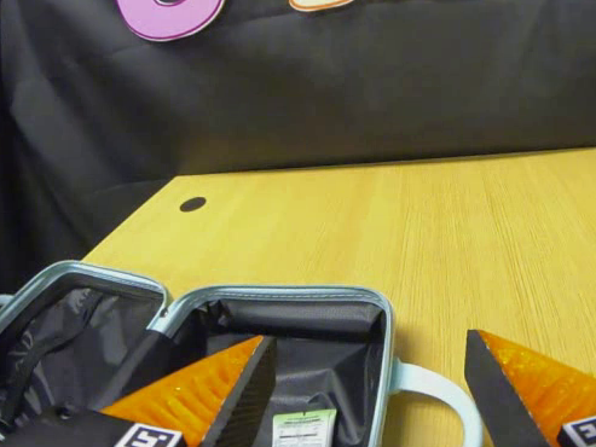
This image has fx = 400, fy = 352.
Q: Need depth of point (227, 110) from the camera.
A: approx. 67.9 cm
Q: What distance is there between point (209, 311) and point (508, 117)?
A: approx. 58.4 cm
Q: Would you say point (339, 309) lies more than 61 cm from where the camera is?
A: no
Q: Taking 50 cm as the threshold, is point (284, 302) beyond it from the camera?
A: no
Q: Work out how far point (227, 110) is from point (334, 230).
A: approx. 33.1 cm
Q: From the camera, how far is point (508, 117)?
A: approx. 57.7 cm
Q: is point (319, 105) nearer to camera compared to point (334, 230)
A: no
